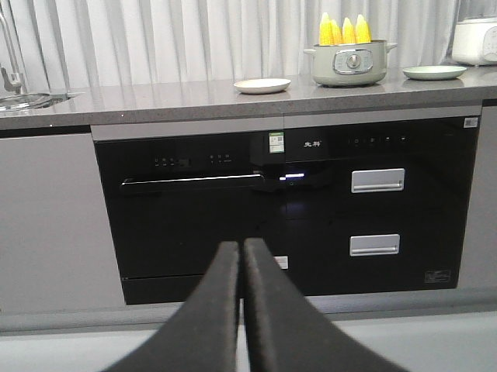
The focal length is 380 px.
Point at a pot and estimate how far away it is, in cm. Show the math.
Pixel: (340, 65)
Edge pixels: (313, 67), (386, 61)
Span in the image = sqrt((386 - 313)**2 + (67 - 61)**2) = 73 px
Real span ~ 23.0 cm
Depth = focal length * real span / span in the image = 380 * 23.0 / 73 = 119.7 cm
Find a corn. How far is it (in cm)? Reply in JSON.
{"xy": [363, 34], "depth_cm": 132.0}
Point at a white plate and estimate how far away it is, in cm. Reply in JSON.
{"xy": [422, 75], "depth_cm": 126.5}
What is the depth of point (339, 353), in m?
0.063
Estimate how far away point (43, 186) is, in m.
1.222
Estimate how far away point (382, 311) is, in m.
1.418
